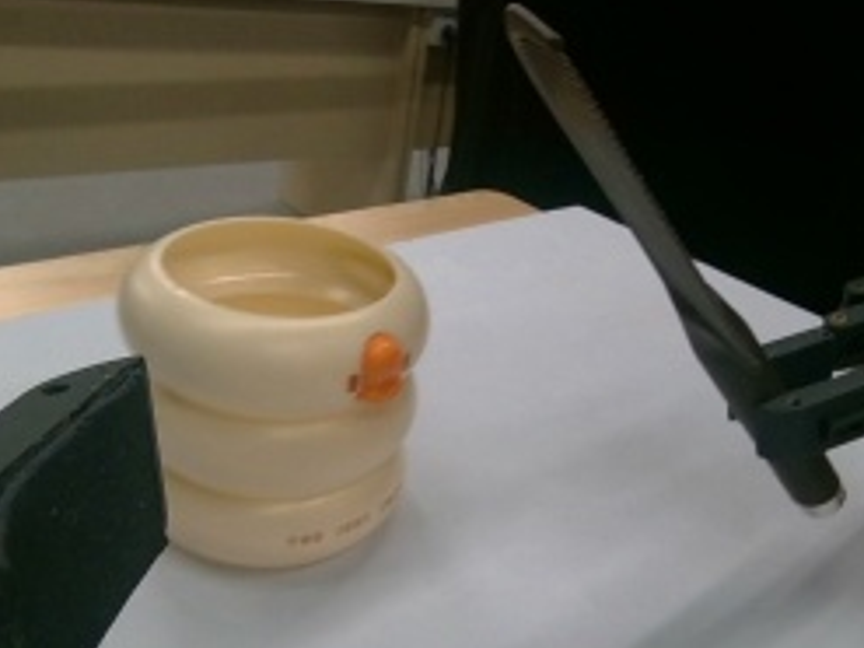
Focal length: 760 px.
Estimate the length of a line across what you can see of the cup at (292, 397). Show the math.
Actual size ≈ 12.6 cm
Opposite edges: (252, 218), (328, 553)
Size in pixels = √((328 - 252)² + (553 - 218)²) = 344 px
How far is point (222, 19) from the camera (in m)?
1.53
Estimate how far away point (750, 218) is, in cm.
124.2
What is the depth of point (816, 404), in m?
0.24
